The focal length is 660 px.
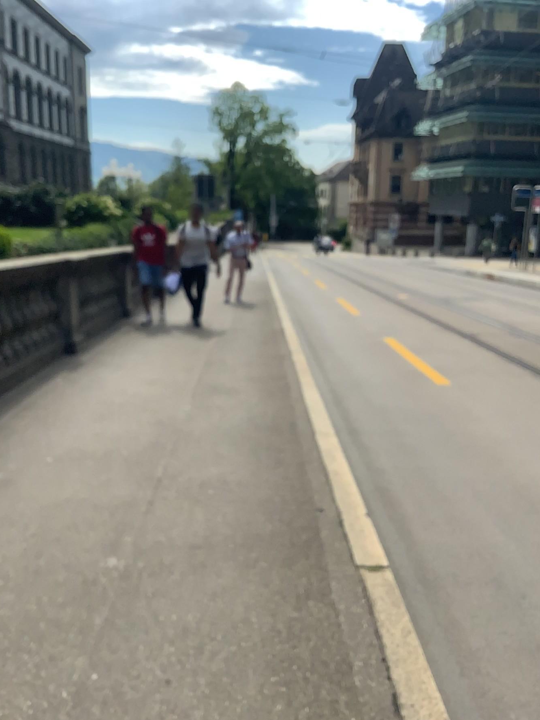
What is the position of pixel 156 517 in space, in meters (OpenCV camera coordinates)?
(-0.54, 0.75, 3.13)

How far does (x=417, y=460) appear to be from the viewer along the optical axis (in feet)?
14.0

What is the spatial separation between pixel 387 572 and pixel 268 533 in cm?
56

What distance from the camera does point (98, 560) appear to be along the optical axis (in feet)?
8.95

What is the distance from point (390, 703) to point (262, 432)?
249 centimetres

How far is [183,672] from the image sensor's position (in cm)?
209

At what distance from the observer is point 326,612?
2436mm

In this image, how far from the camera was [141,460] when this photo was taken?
12.5 feet

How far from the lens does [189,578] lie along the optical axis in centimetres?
262

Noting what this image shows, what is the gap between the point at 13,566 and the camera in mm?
2664

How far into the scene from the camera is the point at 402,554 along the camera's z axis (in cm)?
308

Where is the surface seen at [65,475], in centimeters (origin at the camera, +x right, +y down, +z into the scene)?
(-111, 63, 355)

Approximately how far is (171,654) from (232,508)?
1.12 meters

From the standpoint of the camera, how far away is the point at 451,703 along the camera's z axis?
6.99ft

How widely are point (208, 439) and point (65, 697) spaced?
2318mm

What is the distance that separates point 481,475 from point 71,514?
2451mm

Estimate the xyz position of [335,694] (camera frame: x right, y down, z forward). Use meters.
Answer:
(0.20, 1.03, 2.03)

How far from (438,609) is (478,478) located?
1.54m
